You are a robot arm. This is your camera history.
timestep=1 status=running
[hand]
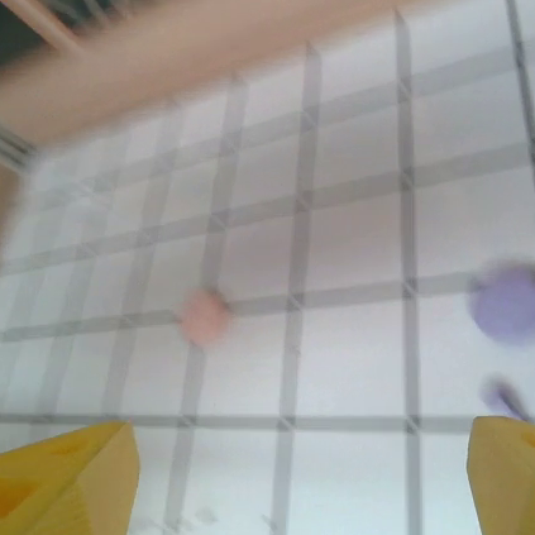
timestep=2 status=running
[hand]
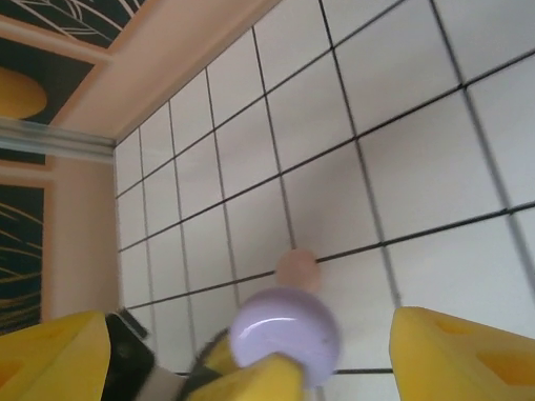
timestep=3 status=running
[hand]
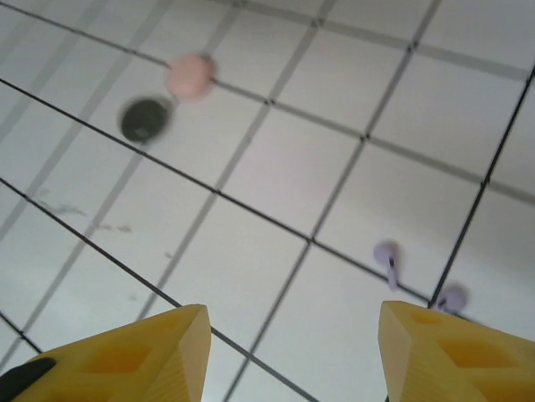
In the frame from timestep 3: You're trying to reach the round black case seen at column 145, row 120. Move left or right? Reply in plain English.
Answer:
Left, that's it.
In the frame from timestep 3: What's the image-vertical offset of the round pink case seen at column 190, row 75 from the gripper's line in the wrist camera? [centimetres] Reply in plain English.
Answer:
Estimate: 1.8 cm up.
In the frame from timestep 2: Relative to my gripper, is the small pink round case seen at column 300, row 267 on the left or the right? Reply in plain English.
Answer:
For the small pink round case seen at column 300, row 267, it's right.
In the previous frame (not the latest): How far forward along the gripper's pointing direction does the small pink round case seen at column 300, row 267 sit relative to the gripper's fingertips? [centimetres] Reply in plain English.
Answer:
25.0 cm along the approach axis.
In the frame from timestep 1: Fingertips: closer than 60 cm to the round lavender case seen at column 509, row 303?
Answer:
yep
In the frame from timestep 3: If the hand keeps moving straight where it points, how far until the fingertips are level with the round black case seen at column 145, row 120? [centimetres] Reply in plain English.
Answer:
27.5 cm.
